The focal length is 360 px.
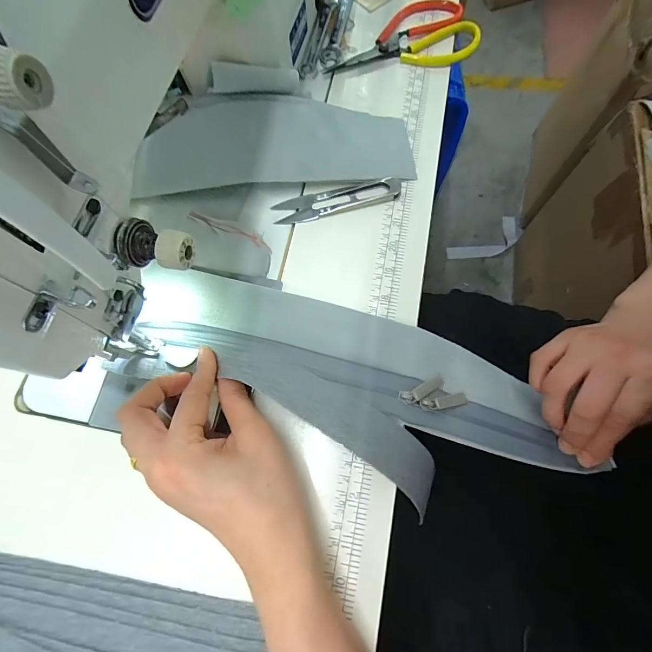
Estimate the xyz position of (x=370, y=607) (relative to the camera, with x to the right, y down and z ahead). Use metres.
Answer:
(0.029, 0.182, 0.231)

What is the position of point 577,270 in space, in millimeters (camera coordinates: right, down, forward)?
(510, -111, 703)

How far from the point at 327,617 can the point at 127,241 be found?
0.225 meters

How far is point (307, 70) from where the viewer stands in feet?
1.249

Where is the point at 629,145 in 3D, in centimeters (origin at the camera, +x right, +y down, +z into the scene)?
(52.5, -31.2, 59.6)

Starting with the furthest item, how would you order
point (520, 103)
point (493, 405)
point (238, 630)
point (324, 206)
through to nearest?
point (520, 103) > point (324, 206) > point (493, 405) > point (238, 630)

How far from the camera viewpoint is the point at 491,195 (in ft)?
3.603

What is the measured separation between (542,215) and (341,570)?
97.1cm

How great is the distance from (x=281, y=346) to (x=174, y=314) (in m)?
0.093

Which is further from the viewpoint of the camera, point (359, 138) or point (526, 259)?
point (526, 259)

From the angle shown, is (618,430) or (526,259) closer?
(618,430)

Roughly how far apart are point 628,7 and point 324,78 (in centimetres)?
76.1

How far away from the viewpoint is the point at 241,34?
0.947 ft

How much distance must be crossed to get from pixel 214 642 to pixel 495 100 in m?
1.434

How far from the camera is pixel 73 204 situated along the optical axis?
15.3cm

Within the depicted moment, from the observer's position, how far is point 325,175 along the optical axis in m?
0.324

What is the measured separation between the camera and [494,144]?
1.128 metres

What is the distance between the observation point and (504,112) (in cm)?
112.5

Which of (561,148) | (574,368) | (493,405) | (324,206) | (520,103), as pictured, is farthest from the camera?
(520,103)

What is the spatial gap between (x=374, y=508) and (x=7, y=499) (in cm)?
27.9

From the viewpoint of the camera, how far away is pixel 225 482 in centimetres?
20.0

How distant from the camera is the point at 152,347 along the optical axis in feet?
0.962

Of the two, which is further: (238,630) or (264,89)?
(264,89)
